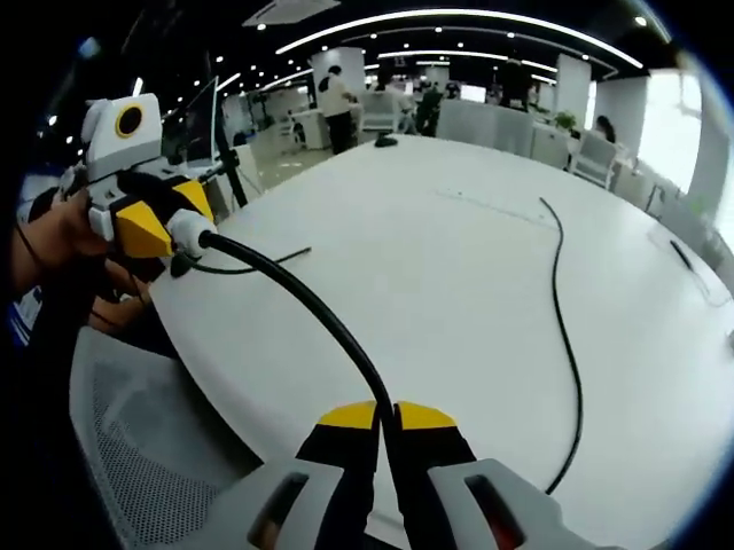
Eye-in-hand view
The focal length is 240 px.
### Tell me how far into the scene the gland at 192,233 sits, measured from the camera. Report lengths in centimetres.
about 7.9 cm

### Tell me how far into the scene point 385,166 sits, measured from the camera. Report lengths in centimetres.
about 67.2 cm

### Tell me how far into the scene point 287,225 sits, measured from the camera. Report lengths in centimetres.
about 46.7 cm

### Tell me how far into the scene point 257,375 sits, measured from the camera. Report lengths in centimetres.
about 24.1 cm

